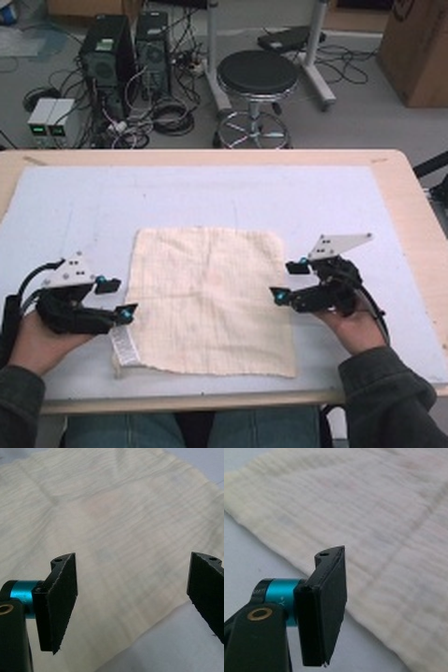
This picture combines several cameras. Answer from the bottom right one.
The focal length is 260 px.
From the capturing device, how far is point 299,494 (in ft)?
0.711

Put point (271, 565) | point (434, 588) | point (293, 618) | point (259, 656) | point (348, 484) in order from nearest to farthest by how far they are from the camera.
1. point (259, 656)
2. point (293, 618)
3. point (434, 588)
4. point (271, 565)
5. point (348, 484)

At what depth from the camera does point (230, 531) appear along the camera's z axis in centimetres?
20.0

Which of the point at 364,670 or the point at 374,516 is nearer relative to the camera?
the point at 364,670

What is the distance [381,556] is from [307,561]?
50mm

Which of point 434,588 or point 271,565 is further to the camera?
point 271,565

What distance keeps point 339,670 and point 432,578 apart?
80 millimetres

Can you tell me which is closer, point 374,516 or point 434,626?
point 434,626

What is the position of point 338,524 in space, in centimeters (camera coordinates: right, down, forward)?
(0.3, -2.7, 19.5)

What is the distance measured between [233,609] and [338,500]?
108 mm

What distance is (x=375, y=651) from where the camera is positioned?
14.1 cm

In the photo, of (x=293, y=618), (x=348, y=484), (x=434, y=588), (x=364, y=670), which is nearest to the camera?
(x=293, y=618)

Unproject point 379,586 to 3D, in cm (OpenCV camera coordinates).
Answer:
(2.8, 1.7, 16.2)

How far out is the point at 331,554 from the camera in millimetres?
98

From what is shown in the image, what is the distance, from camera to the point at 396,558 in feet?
0.568

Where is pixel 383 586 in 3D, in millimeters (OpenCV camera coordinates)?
(31, 17, 162)

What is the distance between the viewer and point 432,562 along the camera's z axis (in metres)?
0.169

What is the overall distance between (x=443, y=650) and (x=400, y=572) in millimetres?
55

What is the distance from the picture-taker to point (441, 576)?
162 mm

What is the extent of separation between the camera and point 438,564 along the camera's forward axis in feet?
0.547

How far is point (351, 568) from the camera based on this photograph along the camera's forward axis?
0.172 meters

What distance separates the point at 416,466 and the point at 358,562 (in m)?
0.121

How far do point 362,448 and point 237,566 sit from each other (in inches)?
6.30
